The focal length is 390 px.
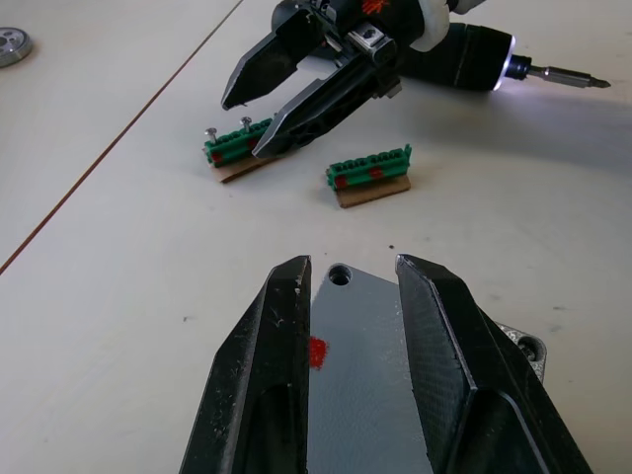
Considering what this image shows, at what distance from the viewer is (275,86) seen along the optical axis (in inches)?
9.88

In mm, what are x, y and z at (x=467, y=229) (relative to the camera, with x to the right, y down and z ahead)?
(83, -3, 213)

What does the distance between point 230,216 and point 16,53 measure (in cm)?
24.0

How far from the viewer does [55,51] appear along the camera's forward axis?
31.3 centimetres

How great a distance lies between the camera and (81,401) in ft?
0.53

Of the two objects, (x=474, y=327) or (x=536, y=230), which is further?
(x=536, y=230)

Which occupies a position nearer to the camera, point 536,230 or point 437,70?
point 536,230

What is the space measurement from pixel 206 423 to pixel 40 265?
7.59 inches

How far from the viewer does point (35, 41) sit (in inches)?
12.61

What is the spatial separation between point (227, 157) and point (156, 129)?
66 millimetres

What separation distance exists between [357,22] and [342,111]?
0.04 m

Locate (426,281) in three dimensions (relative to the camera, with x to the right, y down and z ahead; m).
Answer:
(0.022, 0.009, 0.079)

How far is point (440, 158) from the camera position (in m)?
0.24

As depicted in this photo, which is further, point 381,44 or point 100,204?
point 100,204

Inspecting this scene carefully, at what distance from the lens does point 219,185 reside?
0.23 meters

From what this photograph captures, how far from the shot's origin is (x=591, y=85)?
0.841 feet

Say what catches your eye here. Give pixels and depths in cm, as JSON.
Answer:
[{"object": "lid", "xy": [361, 375], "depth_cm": 11.5}, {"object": "electric screwdriver", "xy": [465, 65], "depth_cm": 26.1}]

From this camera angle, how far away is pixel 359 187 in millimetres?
223
